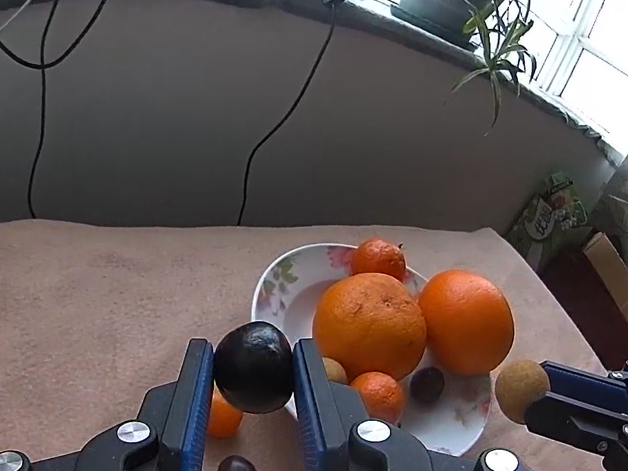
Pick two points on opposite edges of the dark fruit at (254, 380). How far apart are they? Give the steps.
Physical size: about 2.7 cm
Edges: (249, 322), (257, 414)
Size in pixels = sqrt((257 - 249)^2 + (414 - 322)^2) = 92 px
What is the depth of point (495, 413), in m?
0.268
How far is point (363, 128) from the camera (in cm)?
50.6
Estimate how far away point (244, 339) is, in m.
0.116
